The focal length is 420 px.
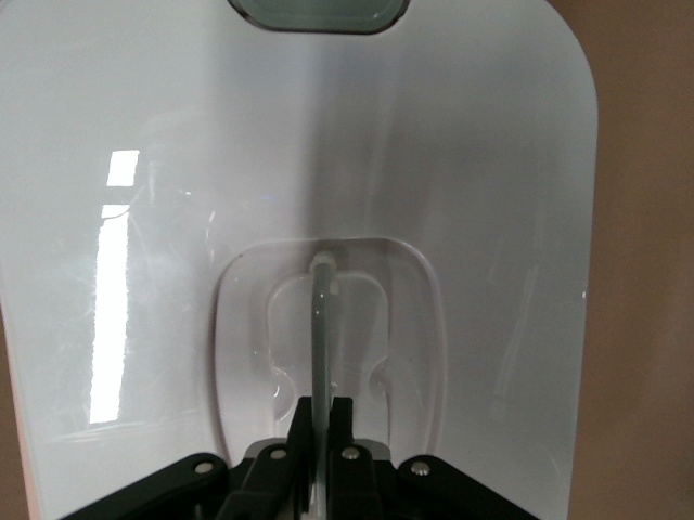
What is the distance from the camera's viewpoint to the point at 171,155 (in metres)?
0.174

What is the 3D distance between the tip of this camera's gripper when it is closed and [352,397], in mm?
42

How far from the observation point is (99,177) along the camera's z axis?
17.0cm

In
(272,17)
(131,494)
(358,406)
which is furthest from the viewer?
(358,406)

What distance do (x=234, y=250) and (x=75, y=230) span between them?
2.54 inches

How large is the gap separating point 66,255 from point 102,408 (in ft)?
0.240

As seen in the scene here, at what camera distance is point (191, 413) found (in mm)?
197

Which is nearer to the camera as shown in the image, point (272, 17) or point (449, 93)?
point (272, 17)

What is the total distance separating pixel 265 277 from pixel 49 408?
0.112 m

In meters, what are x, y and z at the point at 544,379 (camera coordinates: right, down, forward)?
(0.109, 0.065, 0.235)

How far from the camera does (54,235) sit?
0.170 m

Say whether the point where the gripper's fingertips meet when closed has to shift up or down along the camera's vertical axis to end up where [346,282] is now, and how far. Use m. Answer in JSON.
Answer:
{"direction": "up", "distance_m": 0.054}

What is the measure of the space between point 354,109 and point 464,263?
9.0cm

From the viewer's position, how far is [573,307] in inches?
8.92

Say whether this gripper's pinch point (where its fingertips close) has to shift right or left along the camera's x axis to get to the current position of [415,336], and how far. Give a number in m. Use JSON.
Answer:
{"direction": "right", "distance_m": 0.043}

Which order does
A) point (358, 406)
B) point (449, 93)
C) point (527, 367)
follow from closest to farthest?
1. point (449, 93)
2. point (358, 406)
3. point (527, 367)

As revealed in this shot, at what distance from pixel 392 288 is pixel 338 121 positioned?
0.080m

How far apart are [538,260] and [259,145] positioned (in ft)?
0.486

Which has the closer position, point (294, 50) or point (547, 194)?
point (294, 50)

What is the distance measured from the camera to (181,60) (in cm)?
16.3

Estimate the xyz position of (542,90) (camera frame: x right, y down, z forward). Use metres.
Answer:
(0.089, -0.081, 0.194)

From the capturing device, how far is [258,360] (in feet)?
0.632

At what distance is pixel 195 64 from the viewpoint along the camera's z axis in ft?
0.540

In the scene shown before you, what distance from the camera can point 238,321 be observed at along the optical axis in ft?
0.623

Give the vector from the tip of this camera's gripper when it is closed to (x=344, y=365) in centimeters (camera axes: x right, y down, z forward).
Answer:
(0.7, -1.4, 3.6)

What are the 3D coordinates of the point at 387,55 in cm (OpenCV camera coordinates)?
(1.6, -8.8, 17.6)

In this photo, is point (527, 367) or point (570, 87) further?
point (527, 367)
